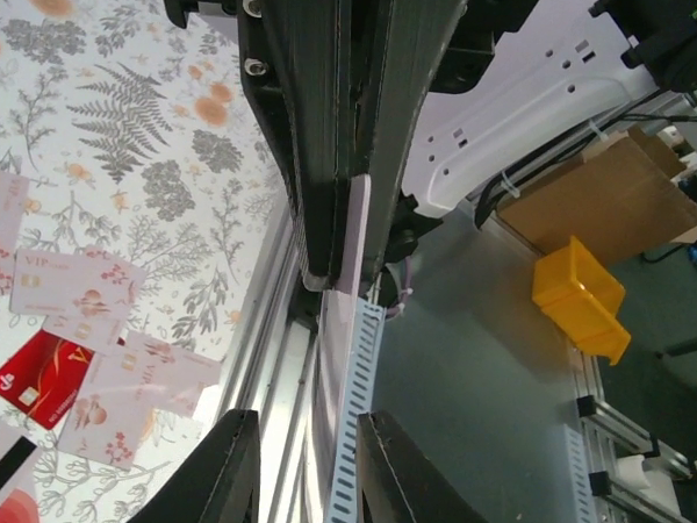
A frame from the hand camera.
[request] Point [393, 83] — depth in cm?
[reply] 9.5 cm
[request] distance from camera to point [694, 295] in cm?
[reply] 331.4 cm
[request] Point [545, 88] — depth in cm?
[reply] 38.7 cm
